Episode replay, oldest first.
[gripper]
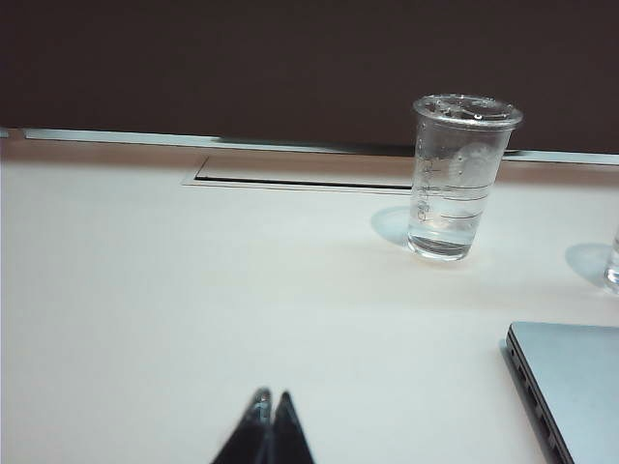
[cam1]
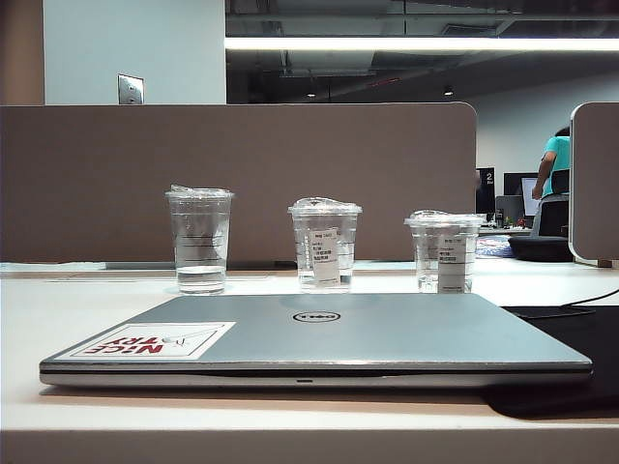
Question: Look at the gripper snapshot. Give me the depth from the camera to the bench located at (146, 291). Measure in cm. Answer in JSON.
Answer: {"result_cm": 38.4}

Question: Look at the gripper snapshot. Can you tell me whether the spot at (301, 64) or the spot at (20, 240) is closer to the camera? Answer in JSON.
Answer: {"result": "spot at (20, 240)"}

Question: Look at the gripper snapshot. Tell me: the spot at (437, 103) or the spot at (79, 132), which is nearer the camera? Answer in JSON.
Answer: {"result": "spot at (437, 103)"}

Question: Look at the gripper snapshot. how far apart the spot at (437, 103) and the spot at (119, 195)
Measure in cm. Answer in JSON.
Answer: {"result_cm": 39.1}

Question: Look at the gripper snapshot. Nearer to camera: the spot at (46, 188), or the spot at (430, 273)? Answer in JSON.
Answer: {"result": "spot at (430, 273)"}

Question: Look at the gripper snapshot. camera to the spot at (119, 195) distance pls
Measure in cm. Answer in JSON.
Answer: {"result_cm": 54.8}

